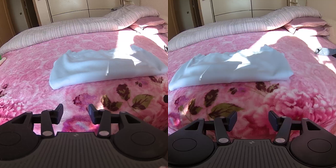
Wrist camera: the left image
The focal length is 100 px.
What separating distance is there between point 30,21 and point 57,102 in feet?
12.27

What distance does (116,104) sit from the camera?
233mm

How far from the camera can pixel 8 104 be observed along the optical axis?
0.26m

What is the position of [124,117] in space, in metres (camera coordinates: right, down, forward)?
(0.039, 0.032, 0.084)

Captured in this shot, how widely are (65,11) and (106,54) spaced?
2.08m

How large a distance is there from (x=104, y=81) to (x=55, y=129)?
20.1 cm

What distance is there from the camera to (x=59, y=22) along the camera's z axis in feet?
3.02

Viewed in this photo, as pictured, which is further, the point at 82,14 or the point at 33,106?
the point at 82,14

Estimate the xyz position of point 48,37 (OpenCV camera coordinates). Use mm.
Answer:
(-317, -433, 773)

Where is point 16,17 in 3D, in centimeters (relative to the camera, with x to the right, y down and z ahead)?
(-227.3, -232.0, 207.9)

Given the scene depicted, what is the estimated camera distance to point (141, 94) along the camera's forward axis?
24.0cm

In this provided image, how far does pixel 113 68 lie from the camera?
0.29 metres

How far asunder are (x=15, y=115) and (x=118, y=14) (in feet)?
4.16

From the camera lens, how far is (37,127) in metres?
0.21

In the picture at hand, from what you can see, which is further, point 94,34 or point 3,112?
point 94,34

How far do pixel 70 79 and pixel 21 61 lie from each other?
0.49m

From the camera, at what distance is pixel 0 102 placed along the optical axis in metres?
0.26

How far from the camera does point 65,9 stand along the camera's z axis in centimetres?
168.7

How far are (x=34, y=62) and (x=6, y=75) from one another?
0.20 metres

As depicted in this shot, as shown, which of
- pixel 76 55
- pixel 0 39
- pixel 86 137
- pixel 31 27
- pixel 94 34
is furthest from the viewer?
pixel 31 27

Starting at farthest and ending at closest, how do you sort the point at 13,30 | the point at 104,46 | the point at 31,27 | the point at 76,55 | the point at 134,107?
the point at 31,27
the point at 13,30
the point at 104,46
the point at 76,55
the point at 134,107

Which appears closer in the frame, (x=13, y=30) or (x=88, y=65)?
(x=88, y=65)

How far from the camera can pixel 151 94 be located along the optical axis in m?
0.23
